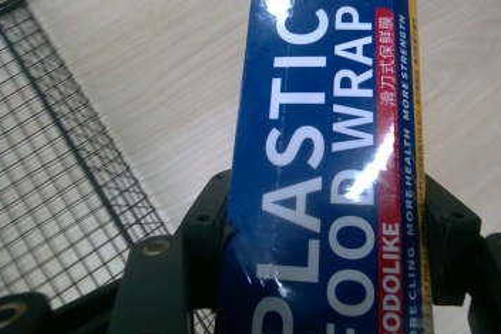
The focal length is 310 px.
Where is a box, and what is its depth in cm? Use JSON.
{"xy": [323, 279], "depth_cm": 6.9}
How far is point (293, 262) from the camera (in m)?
0.071
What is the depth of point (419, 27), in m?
0.277
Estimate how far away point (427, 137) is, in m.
0.264
